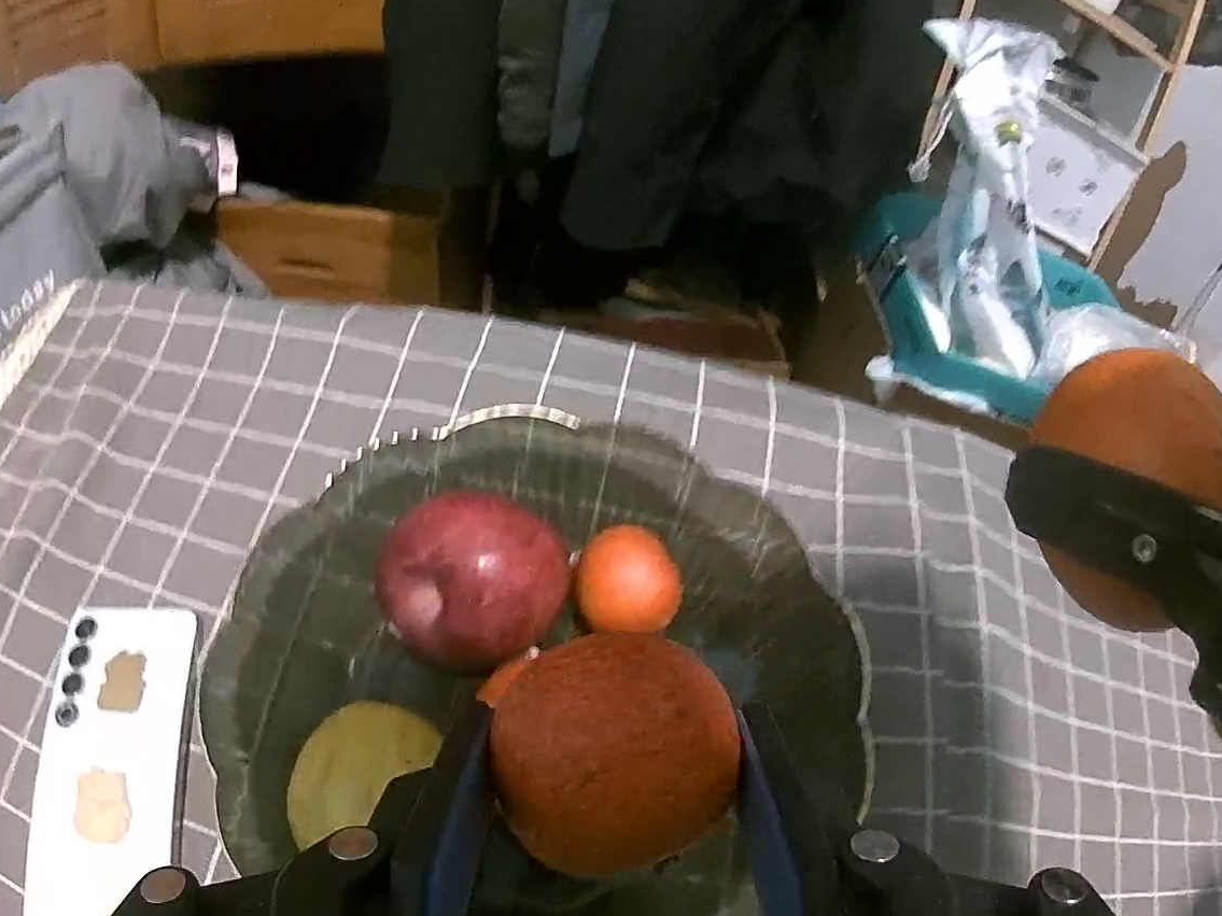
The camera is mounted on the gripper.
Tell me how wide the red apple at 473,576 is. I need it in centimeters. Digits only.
6.7
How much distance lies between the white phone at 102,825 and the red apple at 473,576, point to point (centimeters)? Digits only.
18.7
